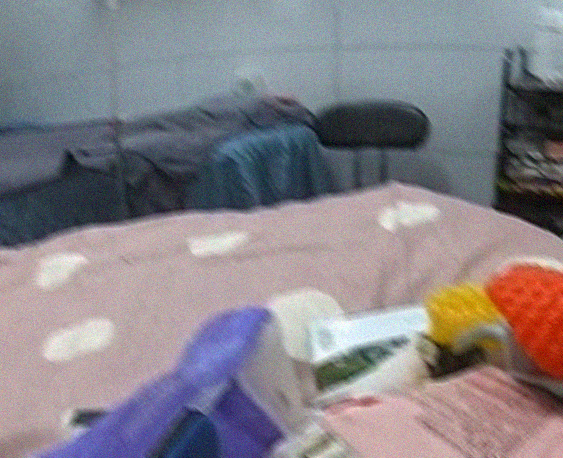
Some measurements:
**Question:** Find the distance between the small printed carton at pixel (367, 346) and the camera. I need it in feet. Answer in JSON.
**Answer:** {"result_ft": 1.1}

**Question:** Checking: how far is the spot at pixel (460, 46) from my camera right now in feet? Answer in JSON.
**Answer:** {"result_ft": 4.4}

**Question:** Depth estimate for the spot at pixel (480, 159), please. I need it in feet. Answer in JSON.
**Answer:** {"result_ft": 4.6}

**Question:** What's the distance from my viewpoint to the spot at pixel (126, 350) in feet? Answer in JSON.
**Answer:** {"result_ft": 1.3}

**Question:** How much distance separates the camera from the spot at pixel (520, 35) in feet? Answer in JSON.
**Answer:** {"result_ft": 4.1}

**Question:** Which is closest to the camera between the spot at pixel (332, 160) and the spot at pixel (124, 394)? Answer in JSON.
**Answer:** {"result": "spot at pixel (124, 394)"}

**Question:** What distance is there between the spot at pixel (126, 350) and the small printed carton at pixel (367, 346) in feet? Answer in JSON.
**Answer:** {"result_ft": 0.6}

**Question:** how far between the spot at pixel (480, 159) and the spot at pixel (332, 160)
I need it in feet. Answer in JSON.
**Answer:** {"result_ft": 1.4}

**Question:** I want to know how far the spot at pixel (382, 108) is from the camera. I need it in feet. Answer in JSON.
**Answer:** {"result_ft": 4.6}

